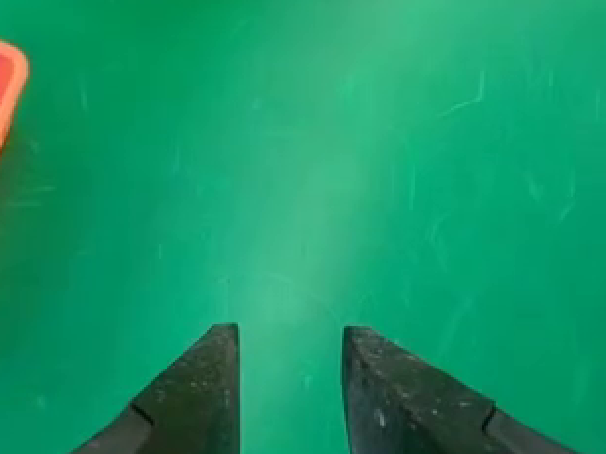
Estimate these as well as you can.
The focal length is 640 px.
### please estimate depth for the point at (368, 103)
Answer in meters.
0.342 m

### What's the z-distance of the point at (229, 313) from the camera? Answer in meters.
0.304 m

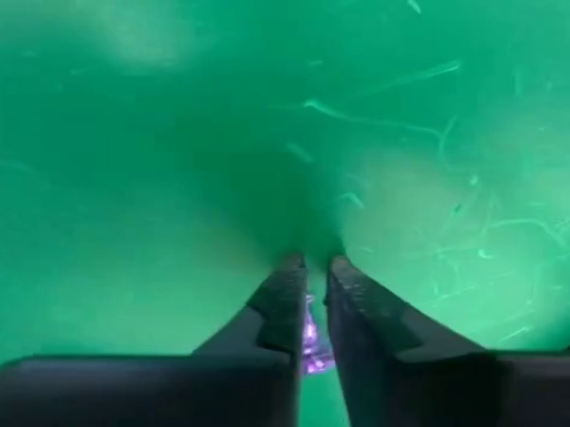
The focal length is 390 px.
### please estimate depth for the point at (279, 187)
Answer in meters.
0.087 m

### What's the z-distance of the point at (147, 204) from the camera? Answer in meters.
0.085 m

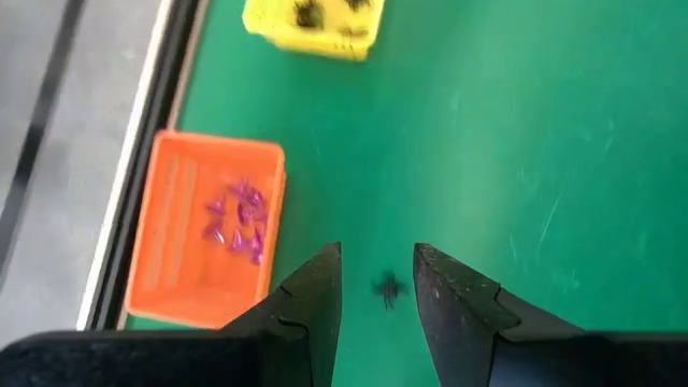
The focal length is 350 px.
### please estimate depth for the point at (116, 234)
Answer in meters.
0.336 m

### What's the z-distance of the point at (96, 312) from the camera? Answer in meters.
0.334 m

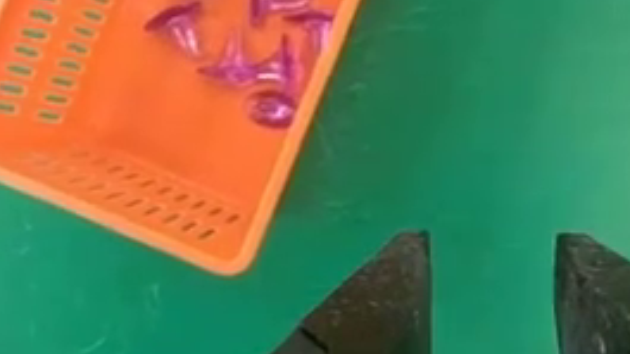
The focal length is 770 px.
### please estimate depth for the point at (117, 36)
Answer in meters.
0.315 m

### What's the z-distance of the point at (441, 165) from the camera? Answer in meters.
0.297 m

